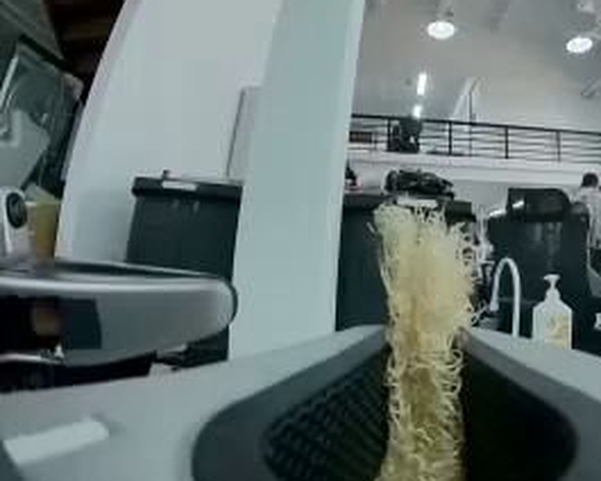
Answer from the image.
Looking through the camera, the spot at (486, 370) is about eight centimetres away.
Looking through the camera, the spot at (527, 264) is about one hundred thirty-five centimetres away.
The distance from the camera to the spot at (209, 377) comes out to eight centimetres.
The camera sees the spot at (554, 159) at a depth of five hundred forty-three centimetres.
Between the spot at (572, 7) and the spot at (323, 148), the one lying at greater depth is the spot at (572, 7).
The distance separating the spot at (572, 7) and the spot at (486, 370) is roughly seven hundred twenty-one centimetres.
